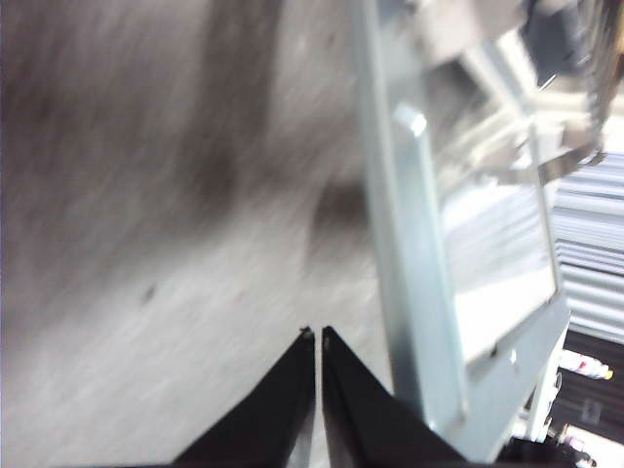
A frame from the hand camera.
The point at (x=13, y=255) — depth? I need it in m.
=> 0.107 m
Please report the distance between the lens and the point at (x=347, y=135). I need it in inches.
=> 8.6 in
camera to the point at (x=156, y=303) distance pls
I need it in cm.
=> 14.3 cm
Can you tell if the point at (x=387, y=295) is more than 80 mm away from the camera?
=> yes
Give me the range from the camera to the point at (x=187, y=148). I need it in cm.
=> 14.3 cm
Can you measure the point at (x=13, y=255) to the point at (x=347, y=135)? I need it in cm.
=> 15.2 cm
